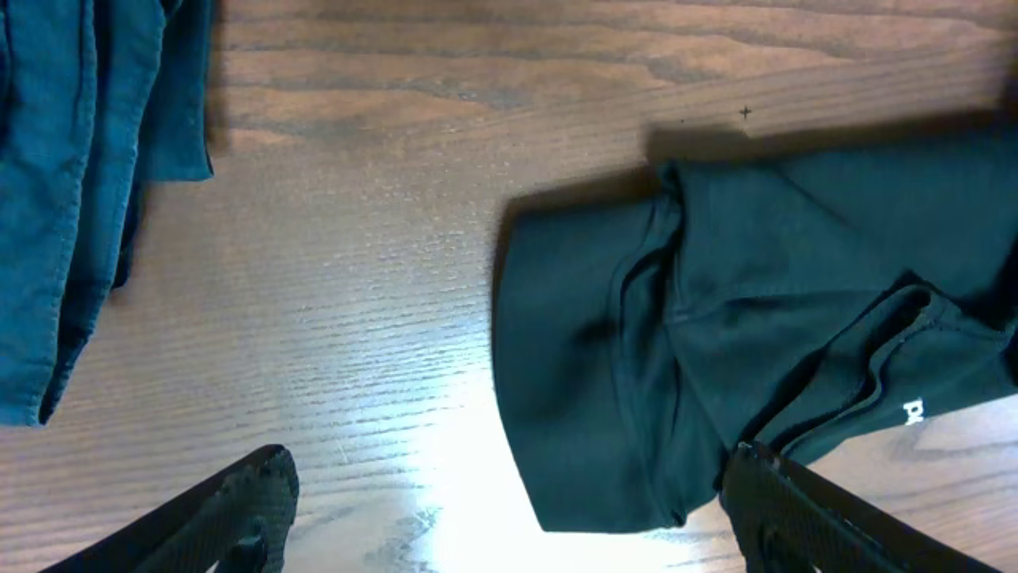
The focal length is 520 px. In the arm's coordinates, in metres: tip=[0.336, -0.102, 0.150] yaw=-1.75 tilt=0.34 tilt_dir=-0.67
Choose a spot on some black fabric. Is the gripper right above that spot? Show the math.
Black fabric: at (772, 307)
Spot straight below the gripper: (456, 303)
Gap right in the image ~ 0.159 m
Gap up in the image ~ -0.003 m
Image right, in the arm's axes = (cos(yaw), sin(yaw)) = (cos(-1.75), sin(-1.75)) = (-0.178, -0.984)
Image up, in the arm's axes = (-sin(yaw), cos(yaw)) = (0.984, -0.178)
Move = gap right * image right + gap up * image up = 0.159 * (-0.178, -0.984) + (-0.003) * (0.984, -0.178) = (-0.031, -0.156) m
Goal = tip + move = (0.336, -0.102) + (-0.031, -0.156) = (0.305, -0.258) m
Distance to move = sqrt((-0.031)**2 + (-0.156)**2) = 0.159 m
Lined up (within 0.02 m)? 0.159 >= 0.02, so no
